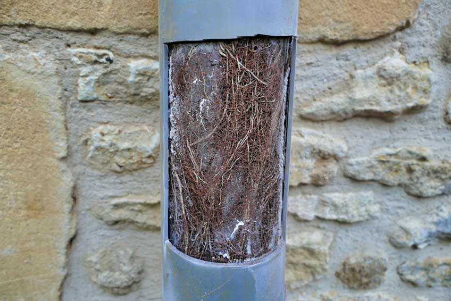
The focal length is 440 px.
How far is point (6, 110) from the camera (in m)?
0.37
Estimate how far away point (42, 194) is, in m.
0.40
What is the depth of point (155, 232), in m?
0.43
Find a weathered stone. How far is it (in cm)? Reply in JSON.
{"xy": [374, 93], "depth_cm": 40.8}
